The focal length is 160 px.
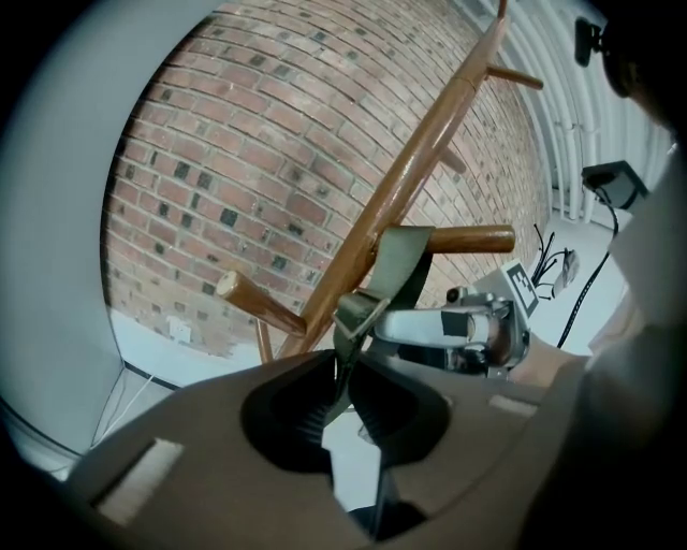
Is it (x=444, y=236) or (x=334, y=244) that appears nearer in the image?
(x=444, y=236)

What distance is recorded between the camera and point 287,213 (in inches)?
15.86

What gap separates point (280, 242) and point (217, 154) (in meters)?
0.288

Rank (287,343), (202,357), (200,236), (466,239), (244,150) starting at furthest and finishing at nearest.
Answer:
(202,357)
(200,236)
(244,150)
(287,343)
(466,239)

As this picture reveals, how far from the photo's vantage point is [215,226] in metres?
0.358

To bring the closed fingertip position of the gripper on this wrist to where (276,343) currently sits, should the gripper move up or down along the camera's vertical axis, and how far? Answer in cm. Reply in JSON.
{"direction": "down", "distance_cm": 21.5}

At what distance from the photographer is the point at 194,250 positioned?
0.363 m

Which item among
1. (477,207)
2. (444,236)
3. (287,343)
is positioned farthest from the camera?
(477,207)

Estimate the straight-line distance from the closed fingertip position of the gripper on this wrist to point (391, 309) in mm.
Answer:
42

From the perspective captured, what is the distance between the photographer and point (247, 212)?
371 millimetres

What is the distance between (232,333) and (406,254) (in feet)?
2.100

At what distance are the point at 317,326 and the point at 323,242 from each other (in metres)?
0.354

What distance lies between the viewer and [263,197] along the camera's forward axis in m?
0.367

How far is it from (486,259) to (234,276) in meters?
1.127

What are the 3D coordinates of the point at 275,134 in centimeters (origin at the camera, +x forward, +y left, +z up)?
(30.8, 16.3, 34.2)

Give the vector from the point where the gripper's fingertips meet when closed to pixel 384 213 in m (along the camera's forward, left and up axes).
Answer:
(0.009, -0.025, 0.101)

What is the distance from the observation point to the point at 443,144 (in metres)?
0.106

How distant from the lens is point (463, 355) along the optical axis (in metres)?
0.135

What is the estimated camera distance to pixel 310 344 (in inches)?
5.90

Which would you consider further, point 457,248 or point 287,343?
point 287,343

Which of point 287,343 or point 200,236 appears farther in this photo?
point 200,236

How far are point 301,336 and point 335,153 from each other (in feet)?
1.438

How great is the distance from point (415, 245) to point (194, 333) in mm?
738

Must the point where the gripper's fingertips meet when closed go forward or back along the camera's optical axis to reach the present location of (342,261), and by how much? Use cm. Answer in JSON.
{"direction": "forward", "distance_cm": 2.0}

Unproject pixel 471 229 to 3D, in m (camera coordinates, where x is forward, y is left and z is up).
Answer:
(0.087, -0.084, 0.029)

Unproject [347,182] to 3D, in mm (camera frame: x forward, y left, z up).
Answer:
(408, -15, 253)

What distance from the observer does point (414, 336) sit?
0.112 m
